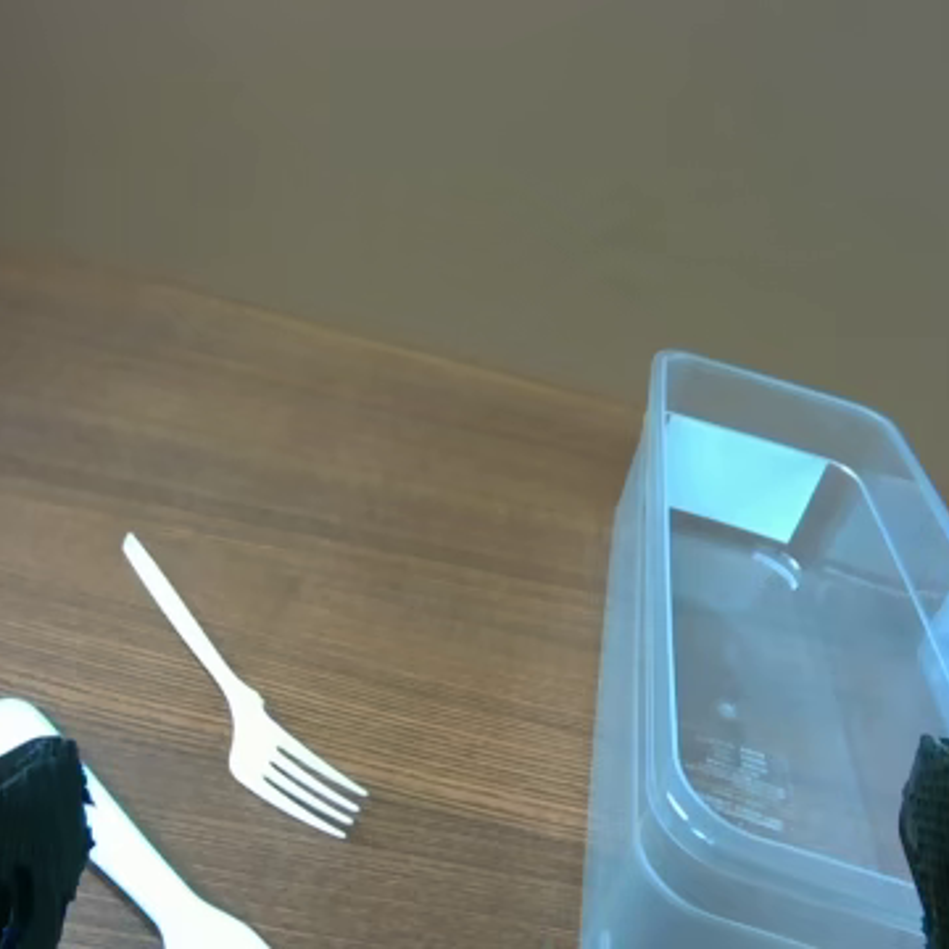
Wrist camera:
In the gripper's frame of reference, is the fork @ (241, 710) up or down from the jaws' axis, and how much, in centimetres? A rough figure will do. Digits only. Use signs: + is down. 14
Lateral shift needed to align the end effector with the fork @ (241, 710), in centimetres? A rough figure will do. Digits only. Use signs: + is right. -9
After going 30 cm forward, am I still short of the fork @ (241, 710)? No
